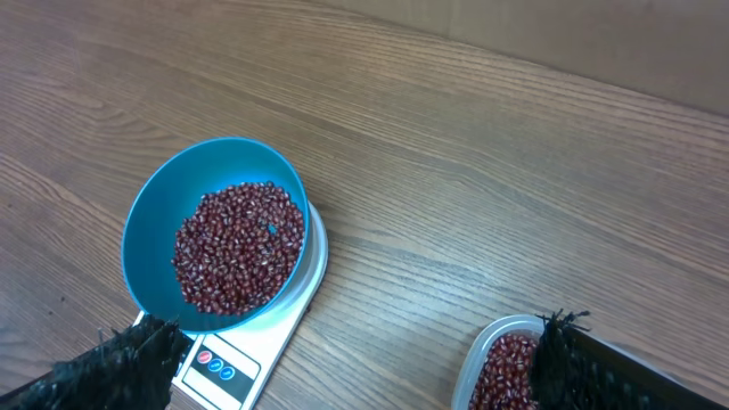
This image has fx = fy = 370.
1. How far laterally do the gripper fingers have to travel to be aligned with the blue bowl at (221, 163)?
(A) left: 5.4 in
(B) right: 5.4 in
A
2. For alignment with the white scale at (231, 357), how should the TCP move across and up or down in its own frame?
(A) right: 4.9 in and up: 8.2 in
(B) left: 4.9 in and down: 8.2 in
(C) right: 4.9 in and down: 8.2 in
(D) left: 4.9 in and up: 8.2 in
B
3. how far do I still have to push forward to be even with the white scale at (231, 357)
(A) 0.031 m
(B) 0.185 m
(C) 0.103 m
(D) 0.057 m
B
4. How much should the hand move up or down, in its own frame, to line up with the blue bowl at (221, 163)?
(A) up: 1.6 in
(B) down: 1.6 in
B
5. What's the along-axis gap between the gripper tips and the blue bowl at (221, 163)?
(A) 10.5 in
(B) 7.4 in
A
